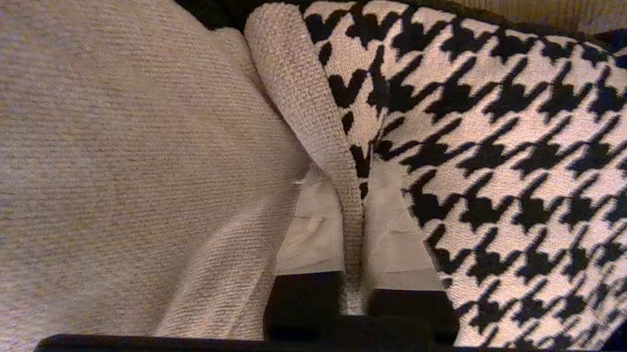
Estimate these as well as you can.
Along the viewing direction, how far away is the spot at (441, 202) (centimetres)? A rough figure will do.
14 cm
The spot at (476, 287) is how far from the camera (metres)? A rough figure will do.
0.15 m
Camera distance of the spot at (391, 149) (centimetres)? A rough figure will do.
15 cm
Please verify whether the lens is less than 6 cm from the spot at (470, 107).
No
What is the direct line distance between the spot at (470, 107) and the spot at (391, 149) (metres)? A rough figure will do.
0.04 m
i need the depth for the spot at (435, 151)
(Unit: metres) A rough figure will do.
0.15 m
